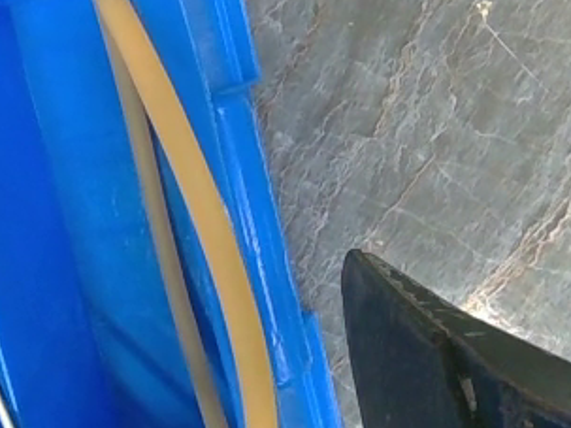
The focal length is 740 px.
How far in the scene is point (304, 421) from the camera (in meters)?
0.228

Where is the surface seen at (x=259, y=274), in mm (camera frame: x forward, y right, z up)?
(185, -7, -15)

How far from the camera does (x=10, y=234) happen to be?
0.765 feet

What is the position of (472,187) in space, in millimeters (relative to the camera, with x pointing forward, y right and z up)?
(243, 57, 9)

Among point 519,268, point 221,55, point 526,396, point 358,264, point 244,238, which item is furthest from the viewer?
point 519,268

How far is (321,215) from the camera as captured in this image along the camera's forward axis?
255 mm

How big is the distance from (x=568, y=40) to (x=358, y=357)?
135mm

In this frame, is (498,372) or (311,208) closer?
(498,372)

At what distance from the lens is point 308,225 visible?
0.841 ft

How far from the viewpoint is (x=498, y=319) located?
25.1 centimetres

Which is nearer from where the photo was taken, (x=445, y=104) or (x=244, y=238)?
(x=244, y=238)

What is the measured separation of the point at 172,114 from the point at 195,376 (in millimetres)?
128

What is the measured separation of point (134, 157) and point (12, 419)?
95mm

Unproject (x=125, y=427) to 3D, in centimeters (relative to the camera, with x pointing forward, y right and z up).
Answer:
(27.9, -6.1, -8.1)

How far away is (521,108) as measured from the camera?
0.235m

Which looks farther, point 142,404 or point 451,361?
point 142,404

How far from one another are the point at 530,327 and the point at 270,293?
0.324 feet

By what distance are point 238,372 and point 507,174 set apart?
119 mm

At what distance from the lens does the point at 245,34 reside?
24.0cm

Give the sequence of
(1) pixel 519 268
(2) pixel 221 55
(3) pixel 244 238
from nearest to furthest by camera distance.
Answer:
(3) pixel 244 238
(2) pixel 221 55
(1) pixel 519 268

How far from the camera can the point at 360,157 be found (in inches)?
9.75

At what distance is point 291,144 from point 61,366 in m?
0.109

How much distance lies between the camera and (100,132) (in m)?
0.259
